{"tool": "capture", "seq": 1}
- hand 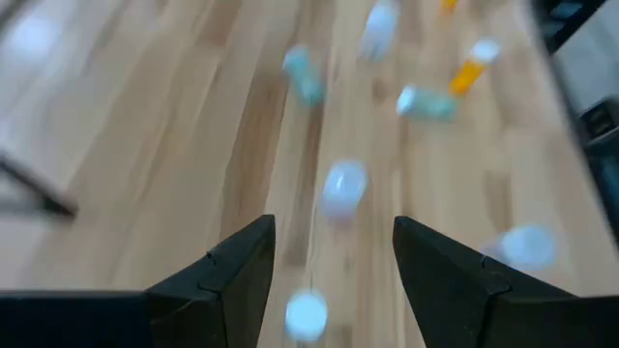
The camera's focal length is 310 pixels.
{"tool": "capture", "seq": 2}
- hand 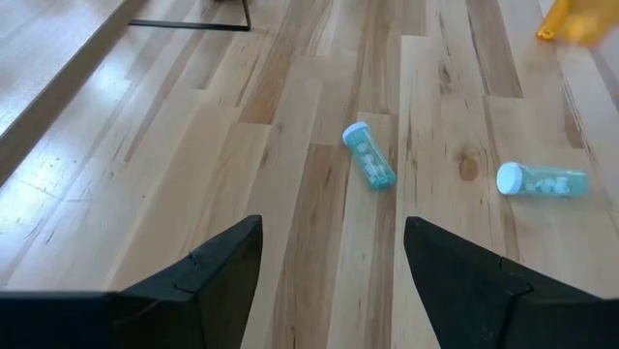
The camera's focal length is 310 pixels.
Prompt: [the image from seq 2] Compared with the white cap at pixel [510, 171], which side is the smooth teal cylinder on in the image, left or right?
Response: left

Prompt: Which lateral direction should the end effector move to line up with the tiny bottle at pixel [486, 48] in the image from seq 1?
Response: right

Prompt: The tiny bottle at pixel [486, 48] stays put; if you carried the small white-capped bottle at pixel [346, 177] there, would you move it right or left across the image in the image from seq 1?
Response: right

